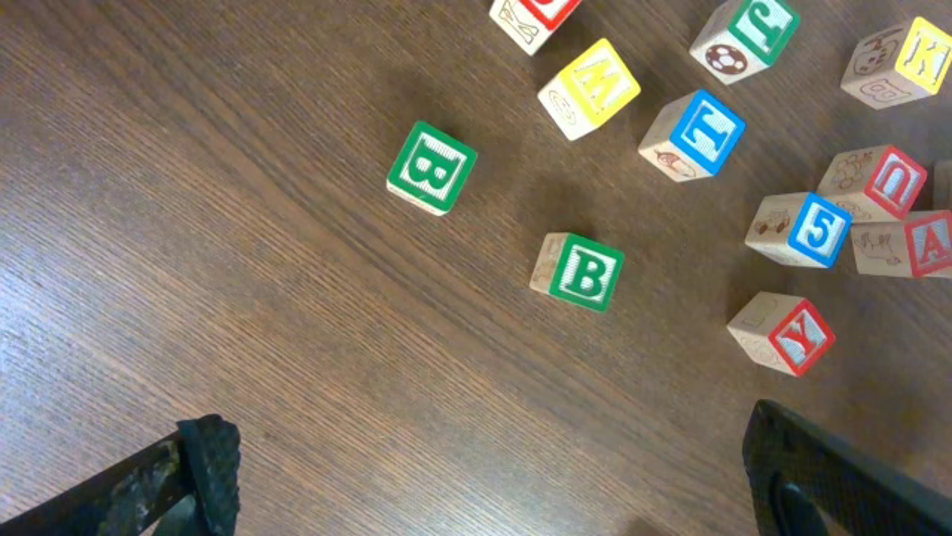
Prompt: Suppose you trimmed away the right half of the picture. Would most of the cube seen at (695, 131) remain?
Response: no

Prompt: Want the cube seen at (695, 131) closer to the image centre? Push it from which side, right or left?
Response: right

